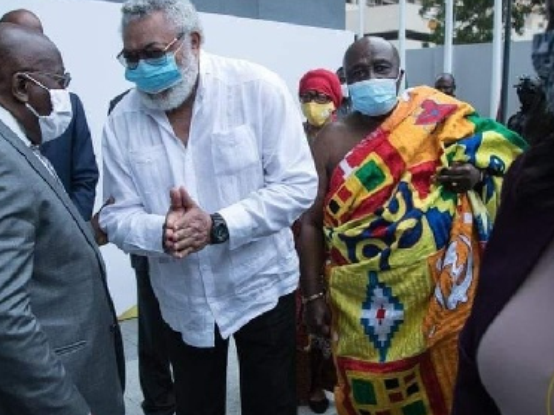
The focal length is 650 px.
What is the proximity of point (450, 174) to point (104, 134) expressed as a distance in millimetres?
1228

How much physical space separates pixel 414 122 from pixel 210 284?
936 mm

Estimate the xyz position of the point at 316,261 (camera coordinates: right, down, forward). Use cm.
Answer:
(16, 21, 262)

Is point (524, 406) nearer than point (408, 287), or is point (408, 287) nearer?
point (524, 406)

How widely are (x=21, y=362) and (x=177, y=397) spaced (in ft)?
3.05

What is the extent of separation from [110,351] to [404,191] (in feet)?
3.65

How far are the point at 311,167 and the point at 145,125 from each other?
0.61 metres

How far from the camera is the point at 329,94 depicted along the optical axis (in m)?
4.35

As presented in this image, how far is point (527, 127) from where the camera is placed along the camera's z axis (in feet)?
4.14

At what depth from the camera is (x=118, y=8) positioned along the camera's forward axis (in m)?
4.49

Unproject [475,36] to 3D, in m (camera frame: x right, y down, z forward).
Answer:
(6.58, -5.69, 21.55)

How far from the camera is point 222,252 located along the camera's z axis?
86.0 inches

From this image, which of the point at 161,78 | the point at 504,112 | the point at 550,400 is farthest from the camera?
the point at 504,112

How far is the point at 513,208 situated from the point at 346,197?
1221mm

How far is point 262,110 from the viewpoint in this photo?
221cm

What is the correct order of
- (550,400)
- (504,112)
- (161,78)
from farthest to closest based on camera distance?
(504,112) > (161,78) > (550,400)

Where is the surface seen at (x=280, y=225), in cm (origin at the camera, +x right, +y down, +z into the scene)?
(1, 6, 217)

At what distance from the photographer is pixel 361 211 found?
2304 millimetres

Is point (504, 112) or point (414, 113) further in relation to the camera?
point (504, 112)

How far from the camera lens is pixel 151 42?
2.14 m

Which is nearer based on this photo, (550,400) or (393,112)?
(550,400)

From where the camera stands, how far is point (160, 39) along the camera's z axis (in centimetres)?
213

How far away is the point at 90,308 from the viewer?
170 centimetres
